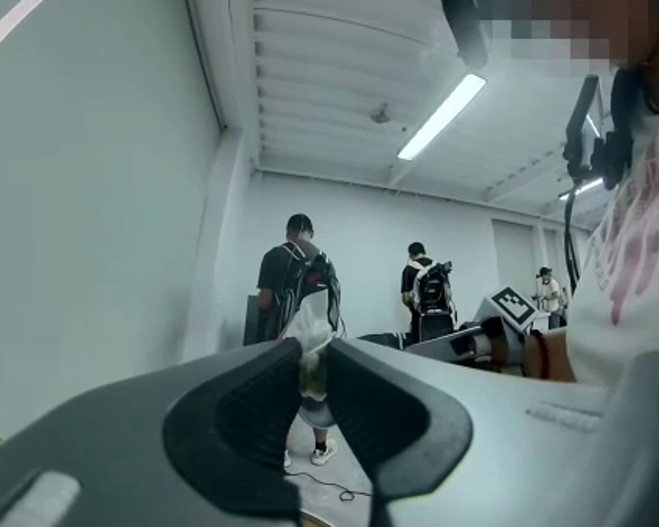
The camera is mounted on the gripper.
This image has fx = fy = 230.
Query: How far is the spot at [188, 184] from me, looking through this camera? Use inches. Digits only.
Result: 56.7
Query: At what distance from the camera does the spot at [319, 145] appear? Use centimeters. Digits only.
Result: 272.0
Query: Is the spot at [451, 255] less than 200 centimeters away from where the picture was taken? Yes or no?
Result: No
